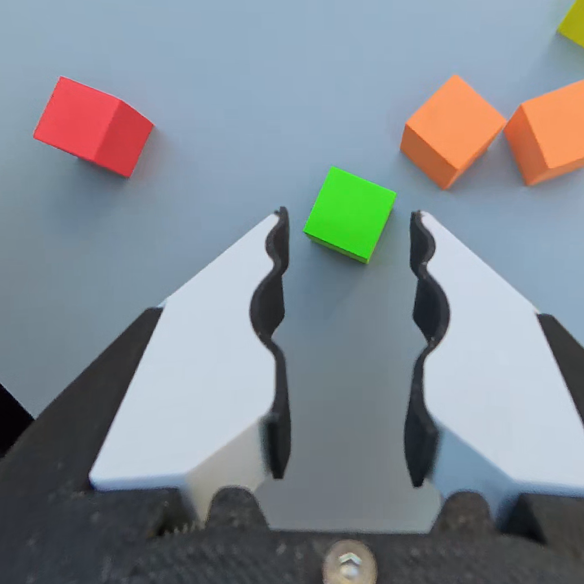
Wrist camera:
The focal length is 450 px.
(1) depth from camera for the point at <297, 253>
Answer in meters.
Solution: 0.183 meters
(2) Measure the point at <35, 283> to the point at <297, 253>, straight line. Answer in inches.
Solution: 4.3 inches
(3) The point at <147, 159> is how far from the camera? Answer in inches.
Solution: 7.7 inches
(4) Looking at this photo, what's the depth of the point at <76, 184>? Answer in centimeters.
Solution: 20.1 centimeters
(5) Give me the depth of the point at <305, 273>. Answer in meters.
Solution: 0.183 meters
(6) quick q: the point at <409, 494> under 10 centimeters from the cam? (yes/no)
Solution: no
